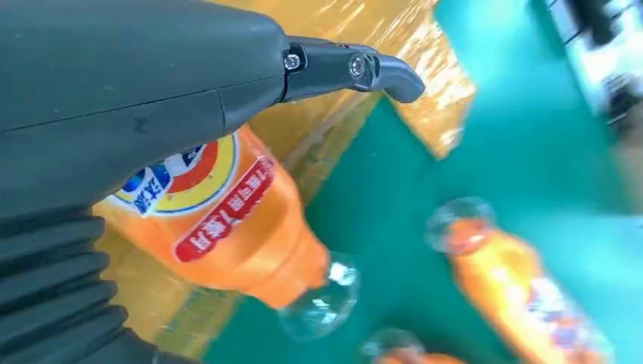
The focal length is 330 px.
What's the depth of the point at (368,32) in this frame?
About 9.2 in.
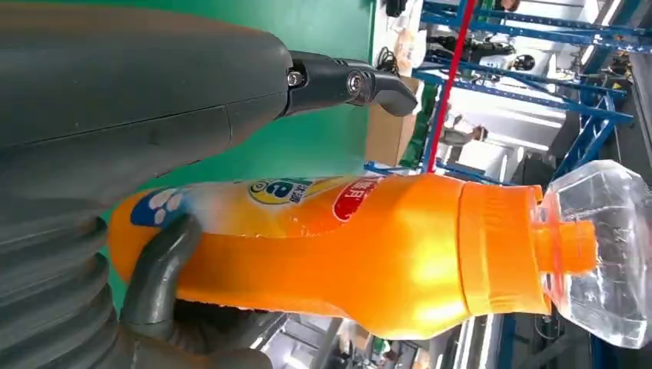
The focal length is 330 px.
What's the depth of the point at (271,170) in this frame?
About 21.7 in.
